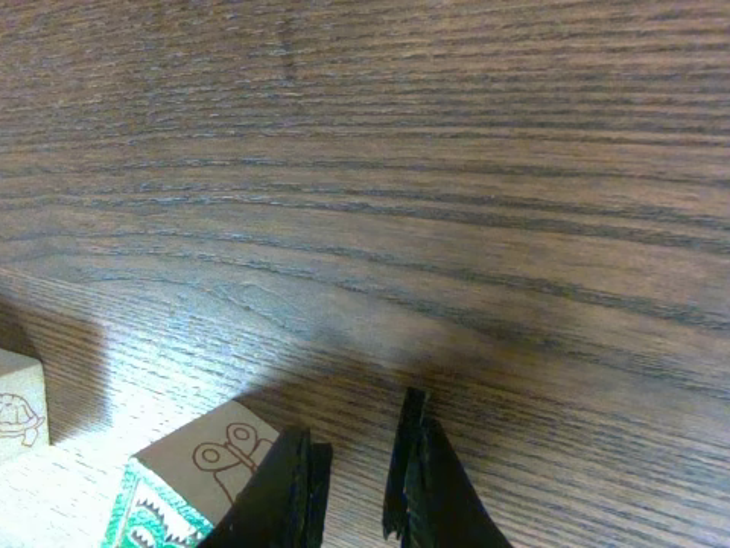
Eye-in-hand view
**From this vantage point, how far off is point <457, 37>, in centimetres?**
8.6 cm

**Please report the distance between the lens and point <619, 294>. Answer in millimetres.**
83 mm

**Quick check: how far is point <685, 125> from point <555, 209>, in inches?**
0.8 in

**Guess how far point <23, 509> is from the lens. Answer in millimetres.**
162 mm

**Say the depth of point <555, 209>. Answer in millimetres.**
84 mm

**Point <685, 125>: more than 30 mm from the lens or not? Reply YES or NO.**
YES

